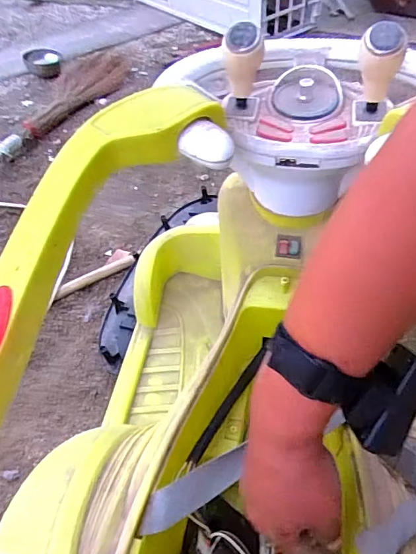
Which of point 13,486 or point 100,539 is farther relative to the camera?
point 13,486

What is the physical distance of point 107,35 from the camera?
1.600 metres

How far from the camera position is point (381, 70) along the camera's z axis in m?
0.329

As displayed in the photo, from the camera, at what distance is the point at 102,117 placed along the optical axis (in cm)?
34.1

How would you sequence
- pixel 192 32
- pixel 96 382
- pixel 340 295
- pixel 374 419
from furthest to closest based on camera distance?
1. pixel 192 32
2. pixel 96 382
3. pixel 374 419
4. pixel 340 295

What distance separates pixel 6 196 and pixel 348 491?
960 millimetres

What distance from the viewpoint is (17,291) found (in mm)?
286

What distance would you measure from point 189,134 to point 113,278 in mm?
543

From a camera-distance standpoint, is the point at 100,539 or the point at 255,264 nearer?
the point at 100,539

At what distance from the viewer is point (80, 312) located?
0.785 metres

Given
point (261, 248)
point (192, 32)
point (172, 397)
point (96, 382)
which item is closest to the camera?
point (261, 248)

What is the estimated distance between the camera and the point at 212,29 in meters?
1.508

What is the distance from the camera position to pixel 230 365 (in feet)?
1.522

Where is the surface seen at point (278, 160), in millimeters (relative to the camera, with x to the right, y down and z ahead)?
(60, -100, 367)

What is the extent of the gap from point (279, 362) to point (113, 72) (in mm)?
1324

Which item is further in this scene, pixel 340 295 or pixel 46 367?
pixel 46 367

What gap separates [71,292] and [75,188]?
51.6 cm

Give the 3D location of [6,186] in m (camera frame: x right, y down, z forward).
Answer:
(-0.492, -0.220, 1.045)

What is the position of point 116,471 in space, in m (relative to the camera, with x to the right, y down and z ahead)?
(-0.082, 0.175, 0.385)

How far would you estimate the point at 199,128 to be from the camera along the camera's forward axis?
33.3 centimetres

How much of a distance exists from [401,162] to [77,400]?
61.2 cm

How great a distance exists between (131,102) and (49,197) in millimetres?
100

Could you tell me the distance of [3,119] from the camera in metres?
1.239
